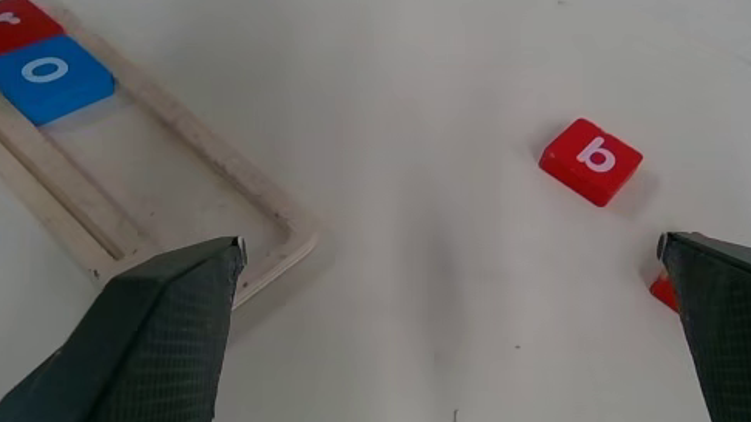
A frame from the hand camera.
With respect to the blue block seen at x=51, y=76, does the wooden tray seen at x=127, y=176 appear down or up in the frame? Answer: Down
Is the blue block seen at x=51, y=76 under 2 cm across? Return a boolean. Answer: False
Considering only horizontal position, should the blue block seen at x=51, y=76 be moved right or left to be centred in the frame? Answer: Right
